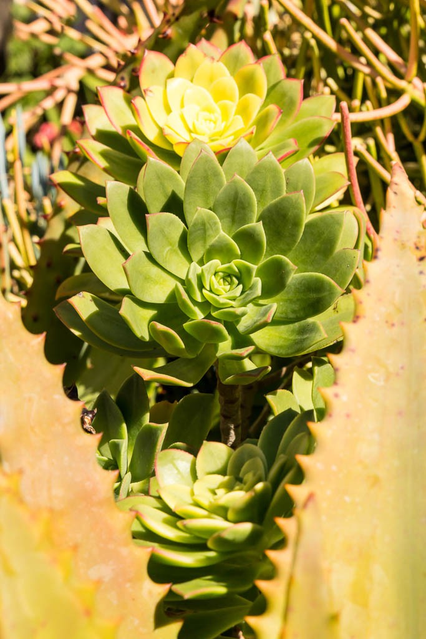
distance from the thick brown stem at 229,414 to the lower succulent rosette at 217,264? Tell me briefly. roughly 8.8 cm
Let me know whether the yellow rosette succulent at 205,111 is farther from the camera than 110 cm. no
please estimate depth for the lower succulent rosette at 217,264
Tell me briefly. 55.3 cm from the camera.
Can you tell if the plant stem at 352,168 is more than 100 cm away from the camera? no
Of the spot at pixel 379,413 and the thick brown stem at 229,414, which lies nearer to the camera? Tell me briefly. The spot at pixel 379,413.
